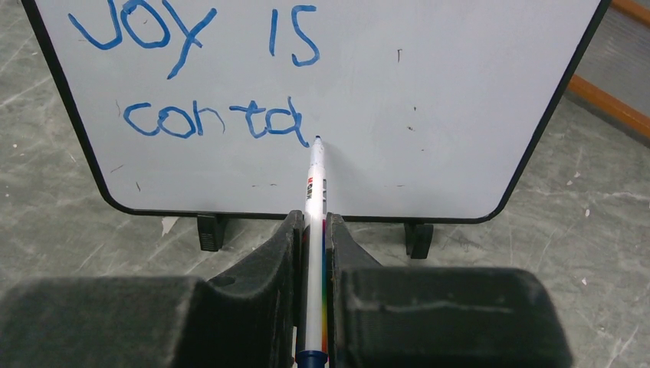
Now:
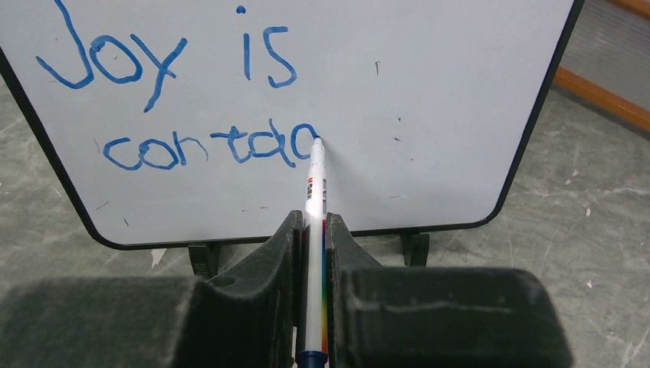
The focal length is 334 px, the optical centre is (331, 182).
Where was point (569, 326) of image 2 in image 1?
[562, 320]
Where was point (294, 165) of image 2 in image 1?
[308, 145]
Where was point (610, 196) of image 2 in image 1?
[609, 199]
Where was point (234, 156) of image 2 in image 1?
[251, 131]
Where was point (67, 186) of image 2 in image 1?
[85, 148]
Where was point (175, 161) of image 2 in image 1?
[192, 130]
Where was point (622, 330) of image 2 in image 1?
[612, 326]
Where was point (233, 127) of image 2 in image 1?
[252, 102]
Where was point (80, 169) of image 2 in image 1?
[100, 132]
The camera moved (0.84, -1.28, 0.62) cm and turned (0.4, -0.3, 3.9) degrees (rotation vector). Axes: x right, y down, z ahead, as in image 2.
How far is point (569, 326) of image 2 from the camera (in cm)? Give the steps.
Match in image 1: (562, 320)
Lens distortion: small
With the camera's turn undone = (562, 320) rotated by (-0.4, 0.3, -3.9) degrees = (574, 307)
Shift in y = 307 - 326 = -19 px
Pixels from centre = 307 - 182 = 125 px
Depth = (focal length · move down - pixels from centre · move ahead) / shift = (334 · (-1.28) - 125 · 0.62) / (-19) = (-427.52 - 77.5) / (-19) = -505.02 / (-19) = 26.6 cm
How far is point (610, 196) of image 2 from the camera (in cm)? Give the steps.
Match in image 1: (609, 199)
Lens distortion: small
With the camera's turn undone = (609, 199) rotated by (-0.4, 0.3, -3.9) degrees = (613, 182)
Shift in y = 182 - 196 = -14 px
Pixels from centre = 182 - 182 = 0 px
Depth = (focal length · move down - pixels from centre · move ahead) / shift = (334 · (-1.28) - 0 · 0.62) / (-14) = (-427.52 - 0) / (-14) = -427.52 / (-14) = 30.5 cm
